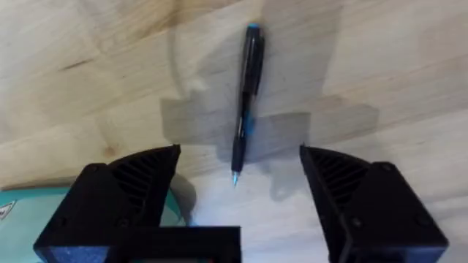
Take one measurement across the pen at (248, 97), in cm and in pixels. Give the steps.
True size: about 13.3 cm
Opposite edges: (240, 174), (256, 23)
Size in pixels = sqrt((256 - 240)^2 + (174 - 23)^2) = 152 px
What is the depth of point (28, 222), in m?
0.243
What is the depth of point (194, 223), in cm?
29.1
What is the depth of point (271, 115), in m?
0.236
